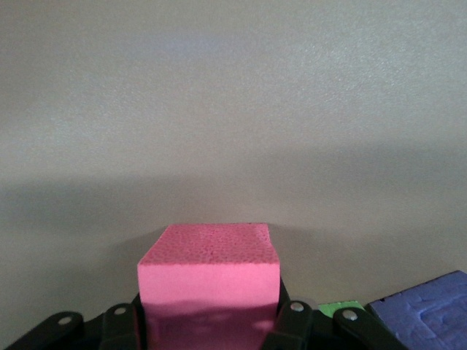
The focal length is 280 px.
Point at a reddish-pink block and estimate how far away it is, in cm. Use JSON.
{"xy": [209, 276], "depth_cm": 11.3}
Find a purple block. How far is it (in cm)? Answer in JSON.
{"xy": [425, 315], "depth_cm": 16.1}
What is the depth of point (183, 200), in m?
0.17
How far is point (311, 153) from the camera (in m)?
0.17
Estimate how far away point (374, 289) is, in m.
0.18
